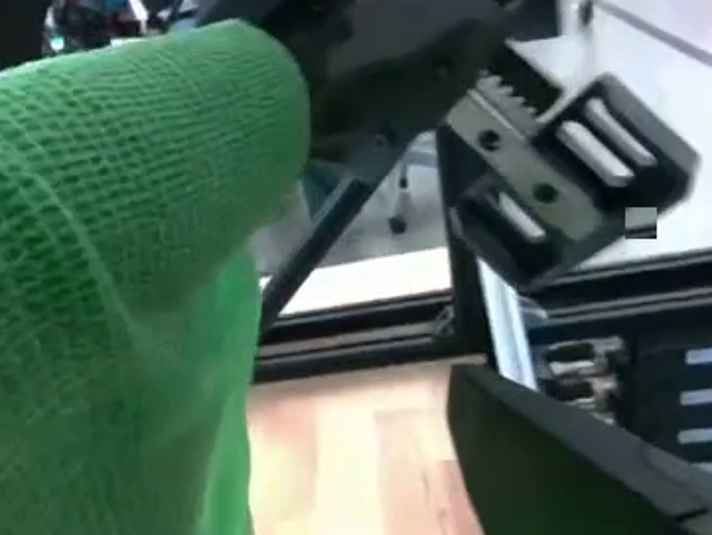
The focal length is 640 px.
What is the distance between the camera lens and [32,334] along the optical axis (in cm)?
6.0

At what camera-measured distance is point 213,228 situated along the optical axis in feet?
0.306

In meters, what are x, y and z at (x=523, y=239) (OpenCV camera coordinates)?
(0.048, -0.008, 0.196)

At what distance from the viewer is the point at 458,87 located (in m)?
0.157

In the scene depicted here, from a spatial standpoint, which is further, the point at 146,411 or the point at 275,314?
the point at 275,314

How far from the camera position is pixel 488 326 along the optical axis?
53.0cm

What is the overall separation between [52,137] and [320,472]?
0.437m

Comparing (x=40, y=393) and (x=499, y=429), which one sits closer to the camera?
(x=40, y=393)

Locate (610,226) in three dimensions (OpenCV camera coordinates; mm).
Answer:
(65, -11, 178)

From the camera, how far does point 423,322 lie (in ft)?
1.906

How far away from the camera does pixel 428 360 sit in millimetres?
561

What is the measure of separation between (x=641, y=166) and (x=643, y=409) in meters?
0.461

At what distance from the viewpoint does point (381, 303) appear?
0.606m

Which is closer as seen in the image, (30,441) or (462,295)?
(30,441)

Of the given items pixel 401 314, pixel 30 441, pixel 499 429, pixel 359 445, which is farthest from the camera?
pixel 401 314

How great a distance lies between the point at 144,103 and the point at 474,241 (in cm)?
13.7

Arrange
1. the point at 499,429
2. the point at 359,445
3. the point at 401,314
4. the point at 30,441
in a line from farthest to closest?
1. the point at 401,314
2. the point at 359,445
3. the point at 499,429
4. the point at 30,441

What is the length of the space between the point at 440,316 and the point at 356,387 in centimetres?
9.8

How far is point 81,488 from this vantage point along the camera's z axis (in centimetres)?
6.2

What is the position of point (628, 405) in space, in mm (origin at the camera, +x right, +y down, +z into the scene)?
(228, 118, 584)

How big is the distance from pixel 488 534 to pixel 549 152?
112 millimetres

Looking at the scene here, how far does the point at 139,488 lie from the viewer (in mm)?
77

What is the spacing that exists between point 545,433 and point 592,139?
0.383 feet
